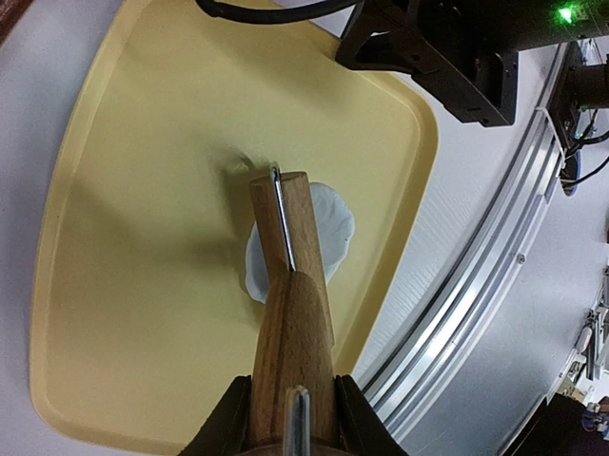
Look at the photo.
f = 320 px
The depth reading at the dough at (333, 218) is 18.0cm.
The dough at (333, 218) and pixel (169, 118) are 10.9cm apart.
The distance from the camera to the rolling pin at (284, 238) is 14.2cm.
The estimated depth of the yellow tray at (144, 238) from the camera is 17.2cm.
